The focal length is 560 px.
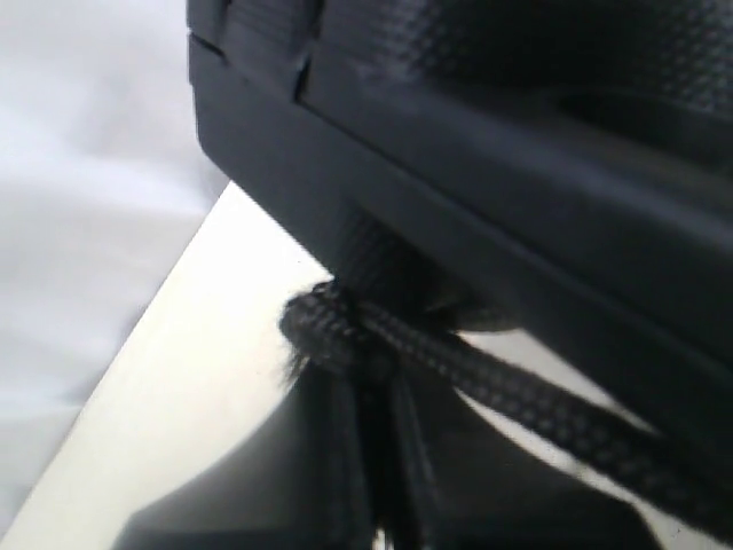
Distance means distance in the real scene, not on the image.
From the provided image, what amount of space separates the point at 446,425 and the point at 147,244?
1.339 feet

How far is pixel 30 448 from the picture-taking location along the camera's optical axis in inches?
18.10

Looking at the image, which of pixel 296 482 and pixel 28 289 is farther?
pixel 28 289

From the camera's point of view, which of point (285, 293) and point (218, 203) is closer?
point (285, 293)

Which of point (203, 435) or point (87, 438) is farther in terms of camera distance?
point (87, 438)

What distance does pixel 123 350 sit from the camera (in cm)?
47.5

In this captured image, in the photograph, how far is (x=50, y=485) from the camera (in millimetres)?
471

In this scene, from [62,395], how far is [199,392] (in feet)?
0.488

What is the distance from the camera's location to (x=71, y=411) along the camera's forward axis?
47.0 centimetres

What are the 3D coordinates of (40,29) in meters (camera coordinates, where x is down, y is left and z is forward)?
(-0.132, 0.193, 0.340)

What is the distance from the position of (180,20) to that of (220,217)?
5.76 inches

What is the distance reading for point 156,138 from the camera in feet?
1.351

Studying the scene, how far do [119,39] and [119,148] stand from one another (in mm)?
73

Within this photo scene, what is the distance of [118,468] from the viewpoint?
42.1 cm

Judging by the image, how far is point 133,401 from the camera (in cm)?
43.9

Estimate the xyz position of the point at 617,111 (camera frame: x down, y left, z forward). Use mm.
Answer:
(-17, -31, 71)

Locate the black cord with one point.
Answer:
[515, 391]

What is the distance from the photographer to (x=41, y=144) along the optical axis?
36.8cm
